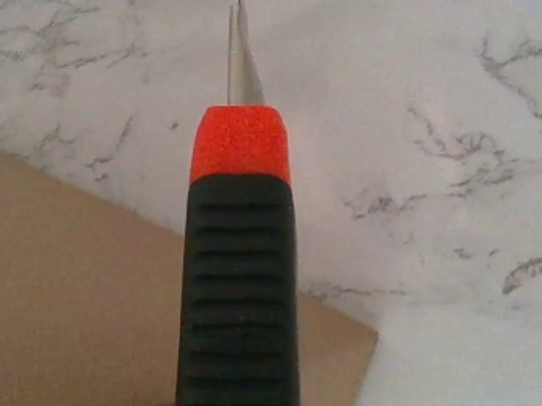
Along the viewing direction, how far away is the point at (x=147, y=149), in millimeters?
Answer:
232 millimeters
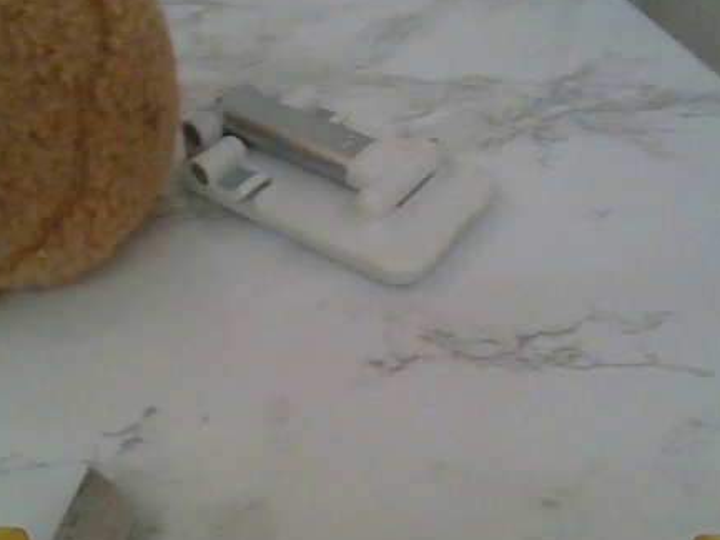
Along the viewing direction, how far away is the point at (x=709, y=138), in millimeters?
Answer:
280 millimeters
